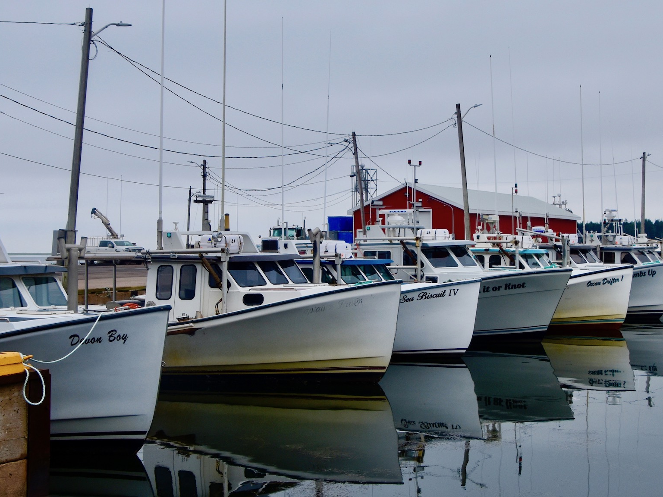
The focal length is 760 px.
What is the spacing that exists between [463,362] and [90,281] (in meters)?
19.2

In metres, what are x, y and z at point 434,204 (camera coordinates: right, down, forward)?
(5.49, -2.34, 40.05)

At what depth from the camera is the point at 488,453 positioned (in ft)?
32.1

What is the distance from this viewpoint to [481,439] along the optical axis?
34.7 ft

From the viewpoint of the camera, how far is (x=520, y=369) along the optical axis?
1631 cm

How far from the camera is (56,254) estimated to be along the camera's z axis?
13.4 meters

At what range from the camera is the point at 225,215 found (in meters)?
15.1

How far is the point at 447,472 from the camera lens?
9.06 metres

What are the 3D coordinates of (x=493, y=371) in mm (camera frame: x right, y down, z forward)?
(3492, 2652, 16184)

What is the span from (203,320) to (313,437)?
3514mm

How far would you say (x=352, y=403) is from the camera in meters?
13.0

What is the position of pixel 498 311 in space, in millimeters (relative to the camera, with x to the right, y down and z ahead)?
(4463, 1698, 20092)

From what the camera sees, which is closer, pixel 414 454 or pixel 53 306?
pixel 414 454

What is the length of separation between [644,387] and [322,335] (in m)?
6.04

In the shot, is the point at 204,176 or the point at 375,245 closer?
the point at 375,245

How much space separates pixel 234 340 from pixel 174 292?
1964mm

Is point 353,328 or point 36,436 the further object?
point 353,328

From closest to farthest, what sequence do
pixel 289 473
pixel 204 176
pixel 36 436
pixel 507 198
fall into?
pixel 36 436
pixel 289 473
pixel 204 176
pixel 507 198

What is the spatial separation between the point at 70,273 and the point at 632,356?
13.0 meters

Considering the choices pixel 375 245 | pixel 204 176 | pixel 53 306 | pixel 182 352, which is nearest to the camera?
pixel 53 306

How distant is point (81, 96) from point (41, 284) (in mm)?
6534

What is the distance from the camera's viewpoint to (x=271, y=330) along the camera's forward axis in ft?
44.0

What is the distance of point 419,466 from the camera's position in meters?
9.35
